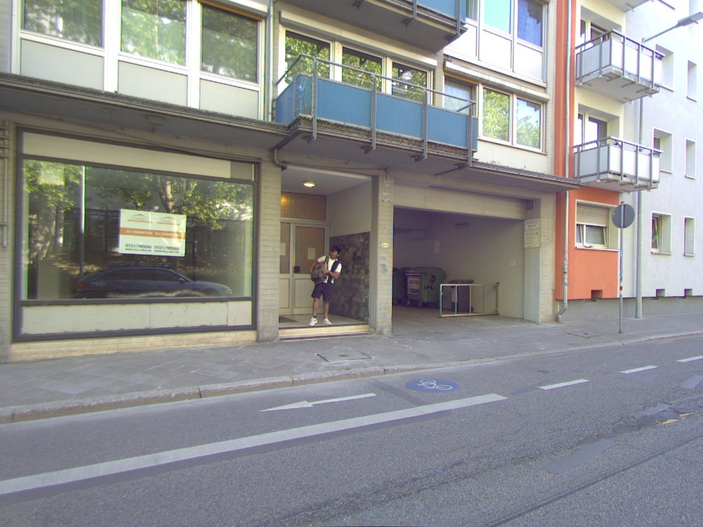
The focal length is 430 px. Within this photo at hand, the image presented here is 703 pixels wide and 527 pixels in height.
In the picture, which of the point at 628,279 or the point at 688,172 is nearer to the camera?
the point at 628,279

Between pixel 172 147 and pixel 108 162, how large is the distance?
1015 millimetres

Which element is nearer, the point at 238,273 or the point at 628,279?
the point at 238,273

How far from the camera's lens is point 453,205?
11121mm

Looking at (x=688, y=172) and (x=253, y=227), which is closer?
(x=253, y=227)

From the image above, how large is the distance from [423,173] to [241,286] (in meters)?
4.73

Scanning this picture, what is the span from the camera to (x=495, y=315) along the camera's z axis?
12.2 metres

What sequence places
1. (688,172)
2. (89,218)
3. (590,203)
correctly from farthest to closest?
(89,218)
(688,172)
(590,203)

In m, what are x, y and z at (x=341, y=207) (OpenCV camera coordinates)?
(-0.24, -1.36, 10.93)

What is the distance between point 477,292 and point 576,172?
4596mm

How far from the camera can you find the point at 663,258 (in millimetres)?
14545

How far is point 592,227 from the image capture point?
13796 mm

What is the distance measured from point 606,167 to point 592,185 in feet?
5.12

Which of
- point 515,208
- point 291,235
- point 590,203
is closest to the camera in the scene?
point 291,235

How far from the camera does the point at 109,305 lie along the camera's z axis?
7275 mm

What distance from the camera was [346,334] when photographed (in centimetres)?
898

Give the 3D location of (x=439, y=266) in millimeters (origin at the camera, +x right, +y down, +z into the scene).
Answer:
(3209, 95, 15603)

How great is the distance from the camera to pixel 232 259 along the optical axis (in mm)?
9419

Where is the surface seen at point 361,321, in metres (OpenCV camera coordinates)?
(0.22, 1.25, 9.62)

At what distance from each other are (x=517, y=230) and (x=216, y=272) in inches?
340

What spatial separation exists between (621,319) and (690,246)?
6.19 m

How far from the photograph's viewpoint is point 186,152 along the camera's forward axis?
25.4 feet

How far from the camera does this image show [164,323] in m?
7.64
